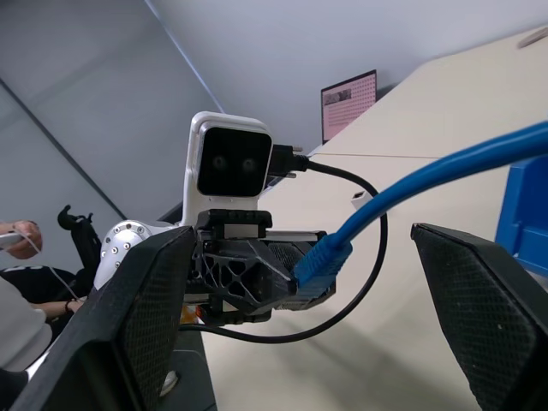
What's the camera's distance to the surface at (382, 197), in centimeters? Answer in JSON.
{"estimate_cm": 8.2}

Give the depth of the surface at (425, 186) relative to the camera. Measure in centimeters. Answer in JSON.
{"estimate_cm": 6.9}

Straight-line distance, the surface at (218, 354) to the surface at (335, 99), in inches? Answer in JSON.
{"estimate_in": 34.5}

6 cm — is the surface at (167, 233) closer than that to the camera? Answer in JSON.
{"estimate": false}

